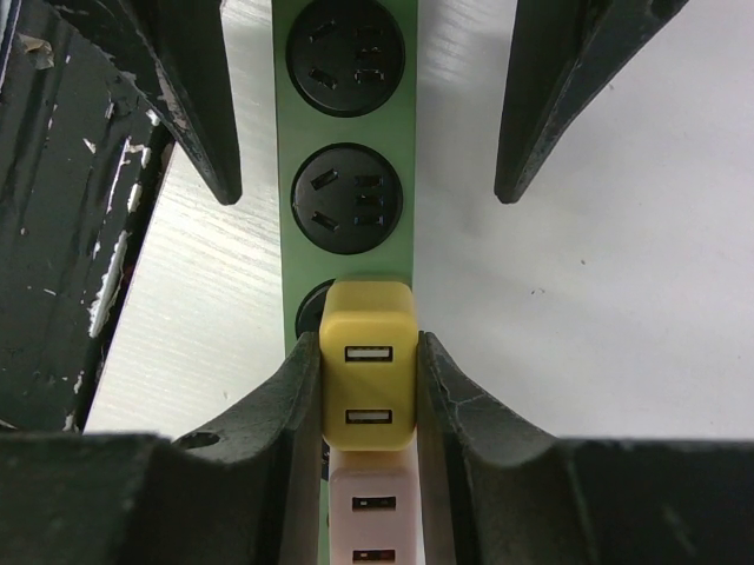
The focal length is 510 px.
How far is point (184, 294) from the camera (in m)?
0.211
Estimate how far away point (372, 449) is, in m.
0.137
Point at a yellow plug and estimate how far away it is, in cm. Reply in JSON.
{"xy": [370, 320], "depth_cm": 13.0}
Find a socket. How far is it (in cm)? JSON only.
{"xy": [346, 40], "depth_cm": 15.5}
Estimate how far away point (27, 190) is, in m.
0.199
